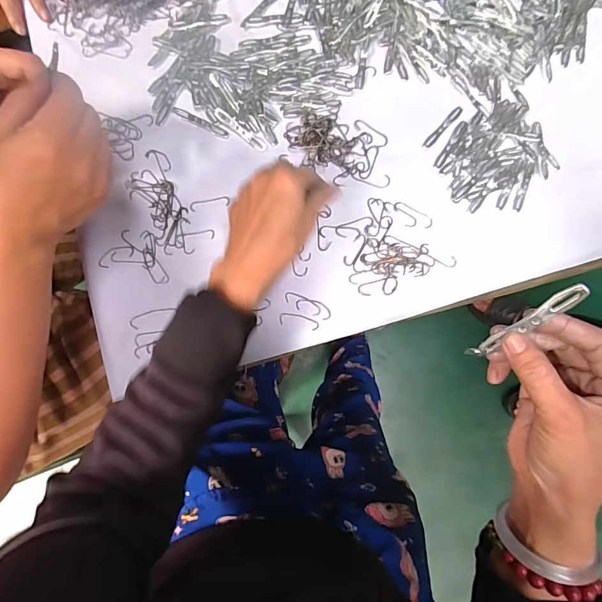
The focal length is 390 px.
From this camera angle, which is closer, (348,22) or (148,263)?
(148,263)

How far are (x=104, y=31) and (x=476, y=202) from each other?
1.564 ft

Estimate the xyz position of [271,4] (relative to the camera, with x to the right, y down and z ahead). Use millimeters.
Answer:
(-36, -359, 476)

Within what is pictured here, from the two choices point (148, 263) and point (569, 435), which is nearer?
point (569, 435)

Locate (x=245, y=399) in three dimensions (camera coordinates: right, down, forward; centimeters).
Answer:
(-7.9, 14.1, 56.3)

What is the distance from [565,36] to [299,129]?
0.352 metres

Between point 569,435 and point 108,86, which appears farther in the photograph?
point 108,86

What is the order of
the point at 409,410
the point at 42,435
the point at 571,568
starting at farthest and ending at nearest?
the point at 409,410
the point at 42,435
the point at 571,568

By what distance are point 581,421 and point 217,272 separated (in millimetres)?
256

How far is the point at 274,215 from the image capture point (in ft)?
0.996

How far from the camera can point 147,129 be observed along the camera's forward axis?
0.444 m

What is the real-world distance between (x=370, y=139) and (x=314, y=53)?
5.03 inches

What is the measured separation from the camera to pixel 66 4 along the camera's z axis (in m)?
0.462

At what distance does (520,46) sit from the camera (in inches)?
18.85

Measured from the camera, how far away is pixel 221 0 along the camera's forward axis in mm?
474

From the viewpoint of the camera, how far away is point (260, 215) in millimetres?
308

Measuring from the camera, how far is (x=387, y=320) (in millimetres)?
421

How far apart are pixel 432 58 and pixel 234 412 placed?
0.503 metres

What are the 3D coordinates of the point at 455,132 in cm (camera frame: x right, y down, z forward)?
(18.1, -19.7, 46.0)

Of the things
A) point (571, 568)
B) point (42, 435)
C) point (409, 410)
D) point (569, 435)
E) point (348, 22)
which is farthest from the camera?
point (409, 410)

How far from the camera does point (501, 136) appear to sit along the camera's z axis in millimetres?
457

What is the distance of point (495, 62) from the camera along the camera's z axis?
477mm

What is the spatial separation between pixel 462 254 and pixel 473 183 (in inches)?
3.37
